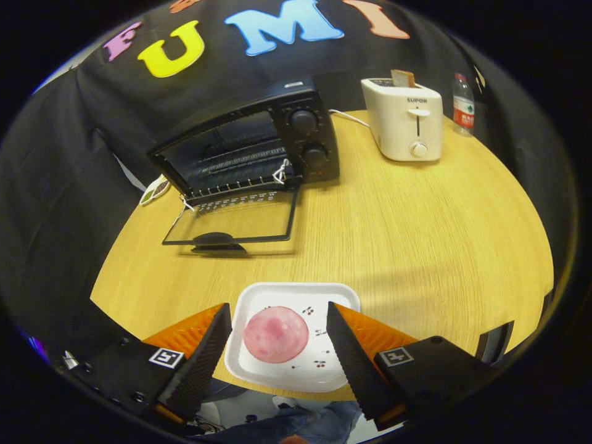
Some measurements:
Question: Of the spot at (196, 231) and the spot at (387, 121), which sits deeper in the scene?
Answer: The spot at (196, 231).

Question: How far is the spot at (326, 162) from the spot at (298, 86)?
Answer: 0.145 m.

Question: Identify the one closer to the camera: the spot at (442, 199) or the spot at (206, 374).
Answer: The spot at (206, 374).

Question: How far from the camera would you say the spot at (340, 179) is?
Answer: 0.349 m.

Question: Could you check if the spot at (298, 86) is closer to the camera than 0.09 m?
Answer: No.

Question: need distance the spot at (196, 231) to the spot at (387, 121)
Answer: 0.429 m.

